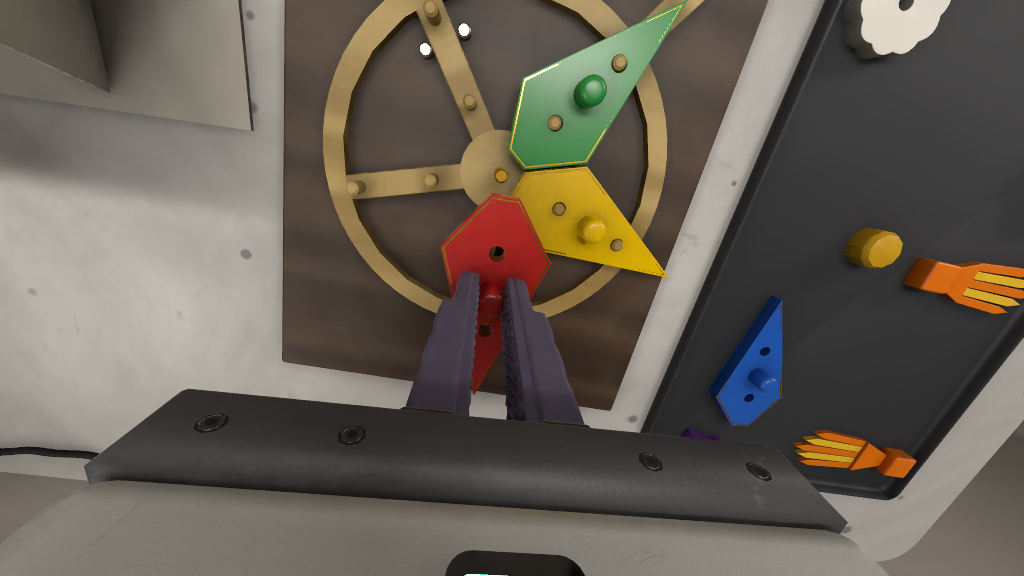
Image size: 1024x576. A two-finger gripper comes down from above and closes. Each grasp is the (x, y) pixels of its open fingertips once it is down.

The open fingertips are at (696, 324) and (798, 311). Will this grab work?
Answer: No

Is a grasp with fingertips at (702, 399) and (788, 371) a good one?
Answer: Yes

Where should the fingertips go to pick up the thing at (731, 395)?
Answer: [[705, 376], [788, 356]]

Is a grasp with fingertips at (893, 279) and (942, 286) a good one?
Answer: Yes

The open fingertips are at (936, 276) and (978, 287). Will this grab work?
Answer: No

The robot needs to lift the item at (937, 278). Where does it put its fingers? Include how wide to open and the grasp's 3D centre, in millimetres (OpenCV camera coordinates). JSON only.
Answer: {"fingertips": [[894, 287], [953, 260]], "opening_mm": 48, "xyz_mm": [342, -11, 299]}

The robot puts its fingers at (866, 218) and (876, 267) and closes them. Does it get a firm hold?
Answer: Yes

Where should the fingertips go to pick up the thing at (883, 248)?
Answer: [[849, 275], [884, 215]]

